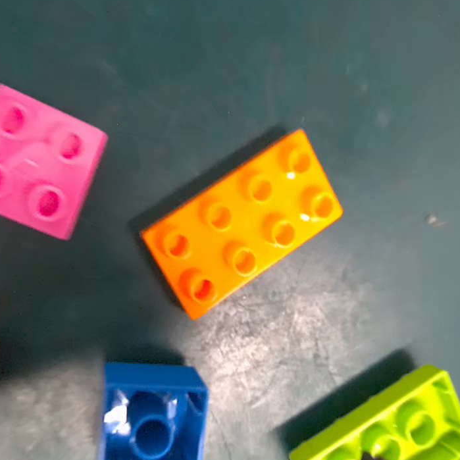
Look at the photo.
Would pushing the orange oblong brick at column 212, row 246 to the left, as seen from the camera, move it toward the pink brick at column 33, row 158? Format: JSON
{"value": "yes"}

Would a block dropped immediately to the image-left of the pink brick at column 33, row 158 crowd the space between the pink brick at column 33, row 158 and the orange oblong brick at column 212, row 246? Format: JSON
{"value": "no"}

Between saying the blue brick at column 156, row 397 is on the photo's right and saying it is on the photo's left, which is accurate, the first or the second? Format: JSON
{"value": "the second"}

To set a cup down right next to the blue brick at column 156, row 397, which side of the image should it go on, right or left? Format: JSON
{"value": "left"}

